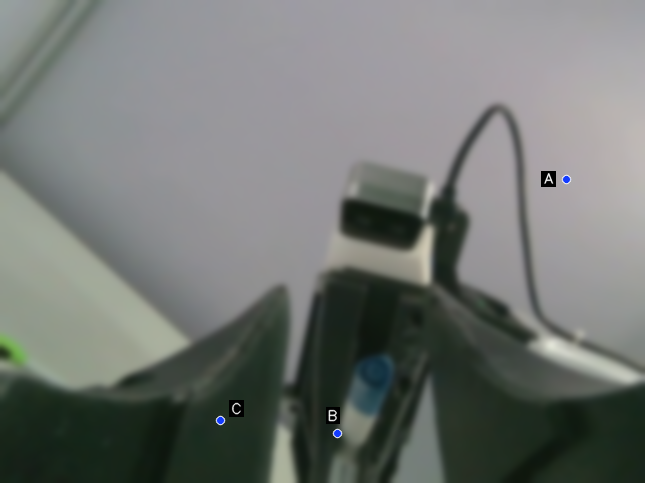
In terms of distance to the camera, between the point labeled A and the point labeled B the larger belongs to the point labeled A.
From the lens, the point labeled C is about 0.07 metres away.
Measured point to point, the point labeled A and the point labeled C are 0.68 metres apart.
